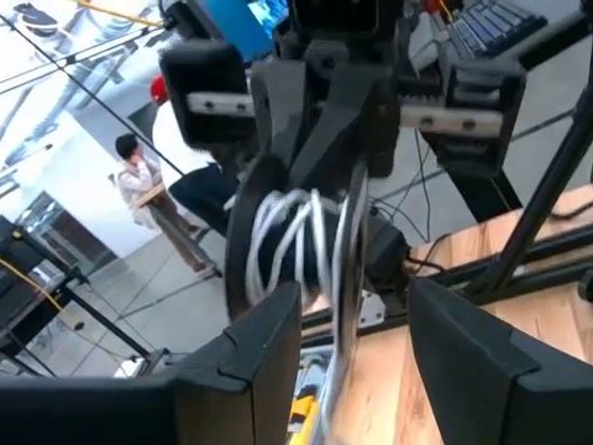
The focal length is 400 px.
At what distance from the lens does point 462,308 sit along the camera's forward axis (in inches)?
3.12

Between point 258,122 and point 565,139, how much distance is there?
34.3 centimetres

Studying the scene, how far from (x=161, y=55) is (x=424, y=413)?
466mm

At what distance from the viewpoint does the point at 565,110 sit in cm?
213.4

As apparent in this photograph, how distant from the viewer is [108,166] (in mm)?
4539

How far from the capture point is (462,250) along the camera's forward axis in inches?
25.37

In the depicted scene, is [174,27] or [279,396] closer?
[279,396]

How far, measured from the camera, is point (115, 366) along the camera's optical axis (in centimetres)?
322.7

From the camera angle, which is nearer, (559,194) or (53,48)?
(559,194)

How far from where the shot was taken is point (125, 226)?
4.656 metres

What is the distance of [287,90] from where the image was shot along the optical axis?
191 mm

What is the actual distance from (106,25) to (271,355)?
4.962 m

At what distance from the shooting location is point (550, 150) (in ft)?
6.394

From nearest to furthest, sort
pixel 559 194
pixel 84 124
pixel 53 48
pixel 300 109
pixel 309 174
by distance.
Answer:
1. pixel 309 174
2. pixel 300 109
3. pixel 559 194
4. pixel 53 48
5. pixel 84 124

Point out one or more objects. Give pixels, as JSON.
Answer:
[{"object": "coil", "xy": [299, 245]}]

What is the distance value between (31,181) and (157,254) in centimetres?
143.0

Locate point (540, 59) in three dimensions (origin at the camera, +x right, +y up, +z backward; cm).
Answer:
(46.1, 30.7, -72.2)

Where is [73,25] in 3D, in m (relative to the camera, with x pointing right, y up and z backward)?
(-2.160, 1.915, -4.030)
